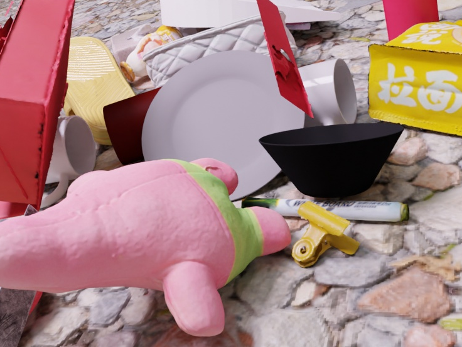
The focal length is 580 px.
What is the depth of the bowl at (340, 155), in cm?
50.3
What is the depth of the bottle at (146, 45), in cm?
91.9
